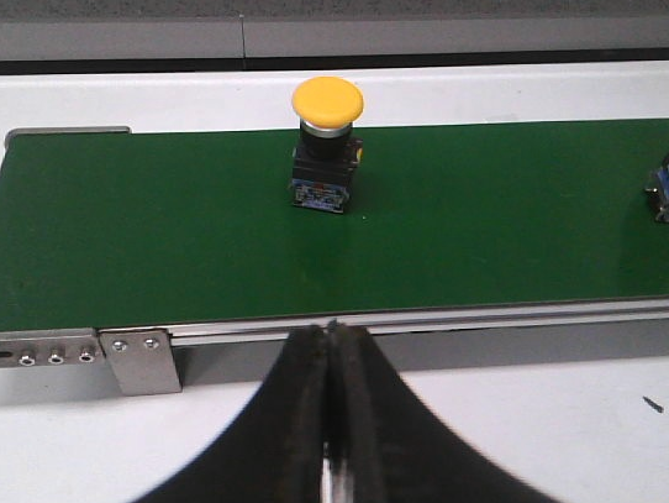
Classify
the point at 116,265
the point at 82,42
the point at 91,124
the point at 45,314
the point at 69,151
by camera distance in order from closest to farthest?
the point at 45,314
the point at 116,265
the point at 69,151
the point at 91,124
the point at 82,42

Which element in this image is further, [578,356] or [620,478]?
[578,356]

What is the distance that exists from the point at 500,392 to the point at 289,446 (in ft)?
1.088

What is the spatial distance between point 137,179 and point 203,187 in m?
0.041

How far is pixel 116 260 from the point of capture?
0.338 metres

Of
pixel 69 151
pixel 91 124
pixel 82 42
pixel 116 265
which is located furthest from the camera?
pixel 82 42

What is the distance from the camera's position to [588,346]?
409 millimetres

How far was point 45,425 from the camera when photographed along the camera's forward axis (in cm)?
34.8

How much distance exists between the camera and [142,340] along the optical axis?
1.043ft

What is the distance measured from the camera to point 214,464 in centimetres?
7.2

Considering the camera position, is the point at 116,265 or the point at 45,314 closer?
the point at 45,314

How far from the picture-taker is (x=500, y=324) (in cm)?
34.6

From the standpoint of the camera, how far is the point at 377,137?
418 millimetres

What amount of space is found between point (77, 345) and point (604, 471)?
30.0 centimetres

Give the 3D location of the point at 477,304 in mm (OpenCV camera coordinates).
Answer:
(78, 29, 335)

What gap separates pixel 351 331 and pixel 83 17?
0.502 meters

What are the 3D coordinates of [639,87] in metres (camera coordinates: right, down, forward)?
(0.298, -0.161, 0.596)

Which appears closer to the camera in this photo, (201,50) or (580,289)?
(580,289)

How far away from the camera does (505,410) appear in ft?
1.232

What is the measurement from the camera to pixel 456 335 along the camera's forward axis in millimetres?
406

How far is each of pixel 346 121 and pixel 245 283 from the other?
10.4 cm

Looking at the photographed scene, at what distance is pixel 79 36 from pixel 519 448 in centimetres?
47.9

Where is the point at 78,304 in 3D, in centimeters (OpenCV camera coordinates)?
(-13.4, 2.8, 31.8)
